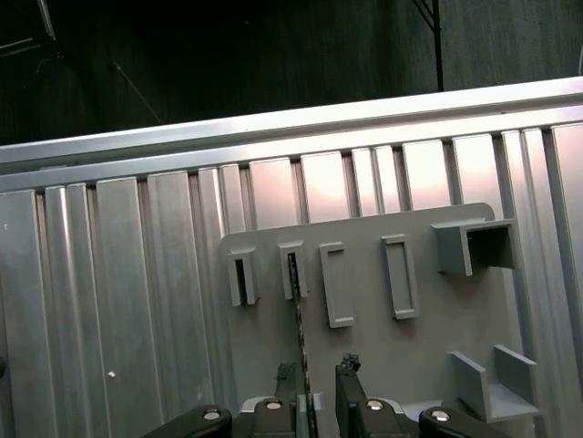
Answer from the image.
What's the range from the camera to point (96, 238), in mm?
276 millimetres

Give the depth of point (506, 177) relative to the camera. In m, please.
0.280 metres

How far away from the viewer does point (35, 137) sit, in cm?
112.7 centimetres

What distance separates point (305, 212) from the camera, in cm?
27.9 centimetres

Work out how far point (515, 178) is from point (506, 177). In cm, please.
0.6 centimetres

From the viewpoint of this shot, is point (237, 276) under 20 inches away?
Yes

